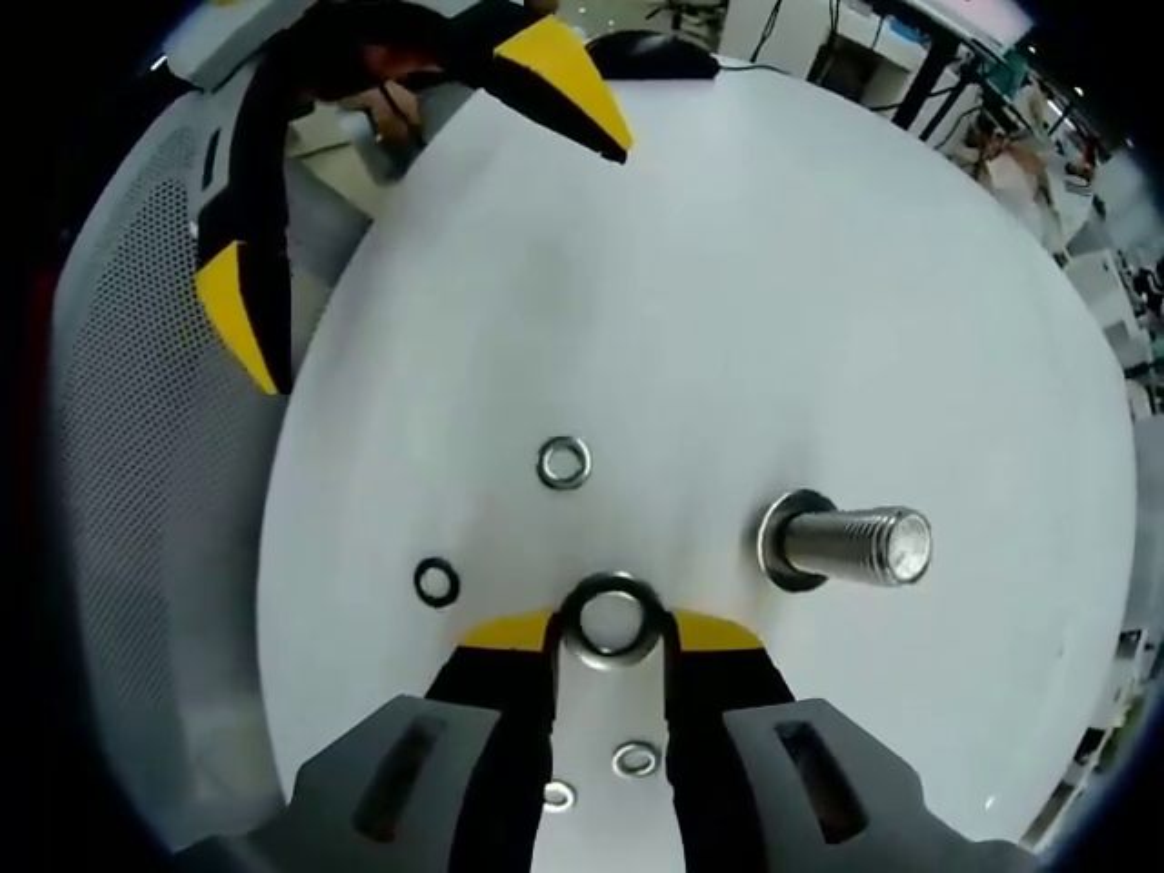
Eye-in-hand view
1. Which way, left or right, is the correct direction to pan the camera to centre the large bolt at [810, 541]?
right
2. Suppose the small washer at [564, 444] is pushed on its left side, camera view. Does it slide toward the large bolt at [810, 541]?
yes
